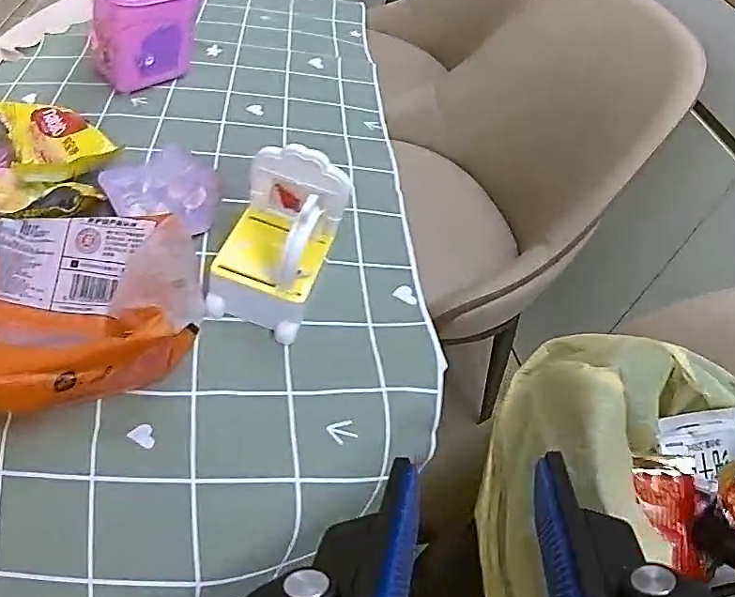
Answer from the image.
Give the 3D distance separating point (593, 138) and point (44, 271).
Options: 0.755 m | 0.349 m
0.755 m
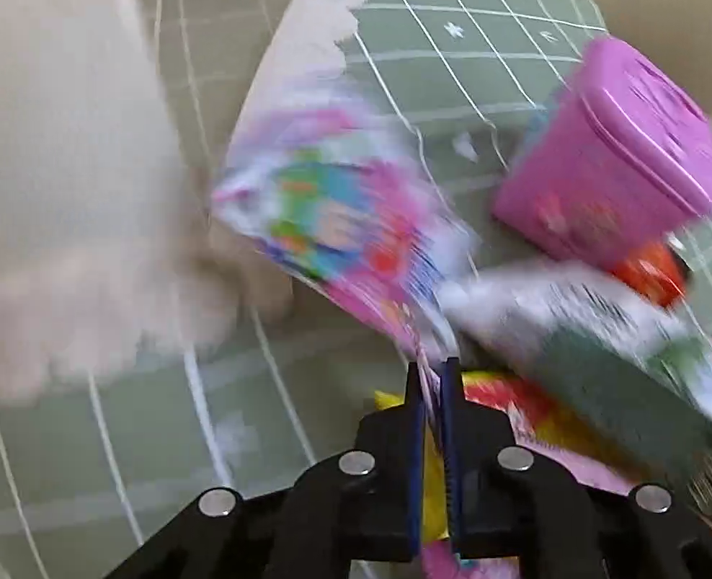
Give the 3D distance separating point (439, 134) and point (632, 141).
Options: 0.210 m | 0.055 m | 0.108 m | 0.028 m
0.108 m
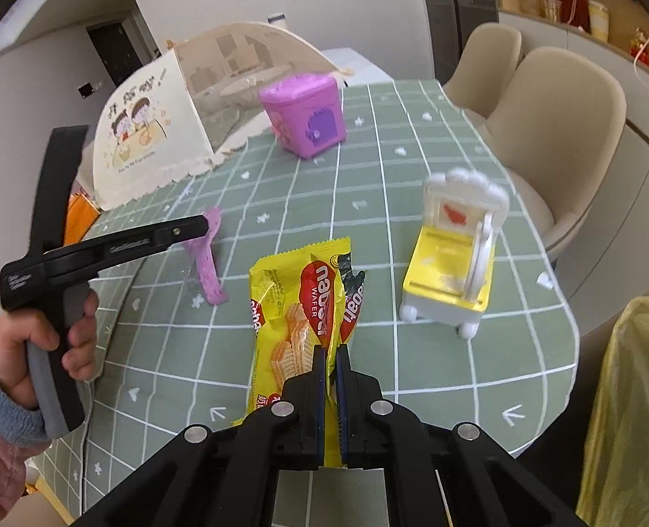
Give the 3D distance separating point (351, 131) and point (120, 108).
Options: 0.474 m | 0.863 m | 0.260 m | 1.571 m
0.474 m
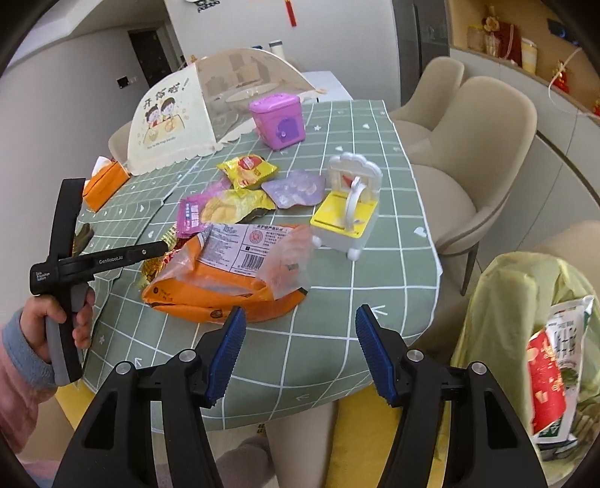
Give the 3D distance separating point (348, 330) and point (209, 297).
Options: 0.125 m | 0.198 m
0.125 m
